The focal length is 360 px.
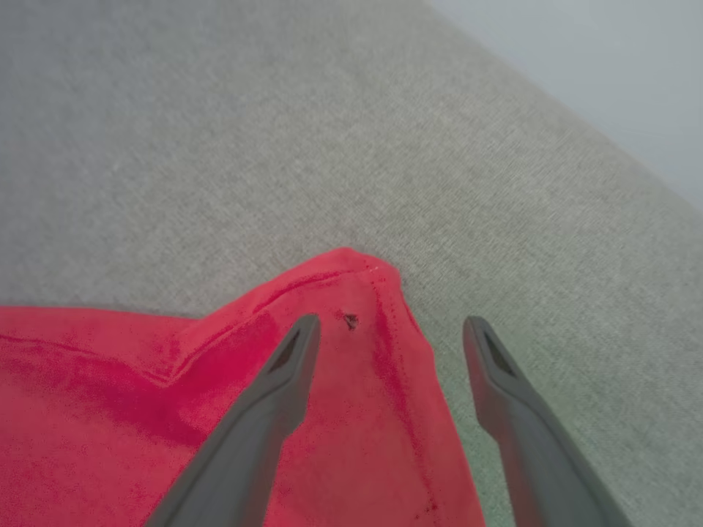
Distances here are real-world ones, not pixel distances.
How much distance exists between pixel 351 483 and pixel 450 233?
10.5 cm

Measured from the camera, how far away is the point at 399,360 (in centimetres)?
13.3

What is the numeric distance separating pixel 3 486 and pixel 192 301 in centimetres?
8.0

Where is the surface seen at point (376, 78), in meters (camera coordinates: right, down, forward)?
(0.013, -0.099, 0.192)

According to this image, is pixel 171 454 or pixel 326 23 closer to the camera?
pixel 171 454

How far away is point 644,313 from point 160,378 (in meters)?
0.199

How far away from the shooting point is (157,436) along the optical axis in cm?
12.5

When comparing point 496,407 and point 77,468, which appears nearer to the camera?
point 496,407

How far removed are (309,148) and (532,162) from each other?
0.112m

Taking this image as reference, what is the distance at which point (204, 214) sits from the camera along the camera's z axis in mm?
161

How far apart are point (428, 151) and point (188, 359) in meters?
0.137

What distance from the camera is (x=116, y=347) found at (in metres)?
0.134

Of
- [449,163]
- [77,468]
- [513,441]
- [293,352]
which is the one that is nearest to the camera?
[513,441]

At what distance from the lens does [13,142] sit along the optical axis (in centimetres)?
17.8

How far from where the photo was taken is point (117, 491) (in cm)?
11.9

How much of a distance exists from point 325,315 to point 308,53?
147 mm

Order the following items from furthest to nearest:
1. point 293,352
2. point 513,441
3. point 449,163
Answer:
1. point 449,163
2. point 293,352
3. point 513,441

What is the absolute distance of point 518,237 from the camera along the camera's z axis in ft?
0.528

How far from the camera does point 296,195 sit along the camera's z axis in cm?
16.5

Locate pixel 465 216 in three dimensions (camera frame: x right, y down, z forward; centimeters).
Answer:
(5.3, -2.2, 16.3)

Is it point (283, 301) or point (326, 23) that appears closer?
point (283, 301)

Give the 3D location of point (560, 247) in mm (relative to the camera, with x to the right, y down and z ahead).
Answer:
(97, -8, 160)

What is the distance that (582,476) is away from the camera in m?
0.057
